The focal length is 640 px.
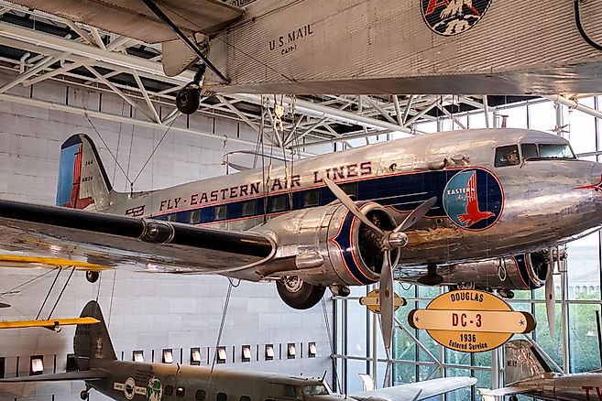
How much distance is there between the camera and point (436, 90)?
474 cm

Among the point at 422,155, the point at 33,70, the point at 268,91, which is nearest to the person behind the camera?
the point at 268,91

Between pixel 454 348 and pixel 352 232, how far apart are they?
156cm

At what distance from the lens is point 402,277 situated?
9.89 metres

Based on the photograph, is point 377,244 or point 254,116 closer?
point 377,244

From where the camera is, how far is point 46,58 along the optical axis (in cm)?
1428

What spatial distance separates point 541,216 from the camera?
6530 millimetres

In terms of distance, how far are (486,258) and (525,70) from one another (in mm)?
3895

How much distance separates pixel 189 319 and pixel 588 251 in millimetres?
10276

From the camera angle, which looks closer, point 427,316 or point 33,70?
point 427,316

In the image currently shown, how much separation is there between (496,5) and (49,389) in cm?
1362

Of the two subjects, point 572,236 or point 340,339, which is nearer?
point 572,236

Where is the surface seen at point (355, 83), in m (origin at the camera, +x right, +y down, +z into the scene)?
(0.43, -0.92, 5.02)

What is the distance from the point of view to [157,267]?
25.9 feet

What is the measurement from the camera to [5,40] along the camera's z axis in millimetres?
11794

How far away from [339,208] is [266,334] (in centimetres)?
1292

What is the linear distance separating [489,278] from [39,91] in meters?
11.4

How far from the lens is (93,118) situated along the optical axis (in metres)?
16.0

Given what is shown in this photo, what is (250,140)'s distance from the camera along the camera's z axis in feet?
64.7

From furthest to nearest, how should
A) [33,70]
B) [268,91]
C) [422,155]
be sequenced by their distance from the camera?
[33,70] → [422,155] → [268,91]

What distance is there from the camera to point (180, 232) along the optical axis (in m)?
6.30

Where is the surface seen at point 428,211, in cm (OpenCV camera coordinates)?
(142, 12, 712)

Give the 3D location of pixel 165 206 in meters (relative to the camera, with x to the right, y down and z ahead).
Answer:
(-2.30, 0.10, 10.73)
